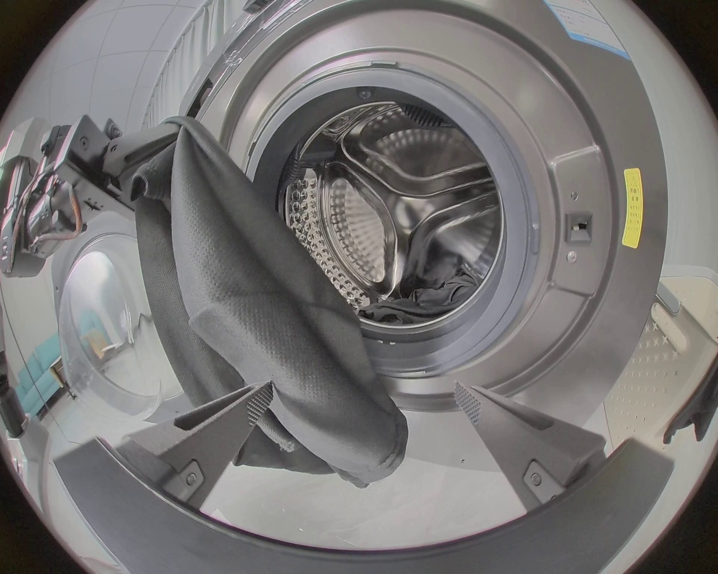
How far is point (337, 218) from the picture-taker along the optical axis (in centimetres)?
50.2

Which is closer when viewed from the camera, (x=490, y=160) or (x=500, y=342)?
(x=490, y=160)

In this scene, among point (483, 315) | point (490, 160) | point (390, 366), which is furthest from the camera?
point (390, 366)

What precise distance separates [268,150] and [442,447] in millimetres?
493

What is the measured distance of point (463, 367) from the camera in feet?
0.60

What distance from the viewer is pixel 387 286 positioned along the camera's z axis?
52.8cm

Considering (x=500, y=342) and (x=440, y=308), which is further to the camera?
(x=440, y=308)

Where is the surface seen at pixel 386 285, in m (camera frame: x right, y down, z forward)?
(0.074, -0.005, 0.525)

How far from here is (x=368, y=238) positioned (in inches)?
19.18

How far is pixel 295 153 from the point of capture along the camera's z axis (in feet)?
0.71

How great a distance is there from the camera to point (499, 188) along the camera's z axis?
0.333 ft

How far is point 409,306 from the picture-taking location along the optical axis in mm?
366

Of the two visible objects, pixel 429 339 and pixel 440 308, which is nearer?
pixel 429 339

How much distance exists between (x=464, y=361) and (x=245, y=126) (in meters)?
0.36

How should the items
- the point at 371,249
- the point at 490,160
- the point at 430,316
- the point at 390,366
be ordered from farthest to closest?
the point at 371,249, the point at 430,316, the point at 390,366, the point at 490,160

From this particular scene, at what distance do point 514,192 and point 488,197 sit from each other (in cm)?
30.2

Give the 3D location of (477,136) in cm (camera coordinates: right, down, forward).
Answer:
(7.5, -9.6, 9.2)

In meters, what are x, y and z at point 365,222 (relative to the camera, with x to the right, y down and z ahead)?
(0.014, -0.162, 0.472)

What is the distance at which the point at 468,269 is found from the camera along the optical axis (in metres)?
0.40

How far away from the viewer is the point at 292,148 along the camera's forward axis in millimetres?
199

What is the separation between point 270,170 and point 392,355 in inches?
11.03

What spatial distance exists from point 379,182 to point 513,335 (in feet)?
1.27

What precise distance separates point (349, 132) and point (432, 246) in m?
0.34
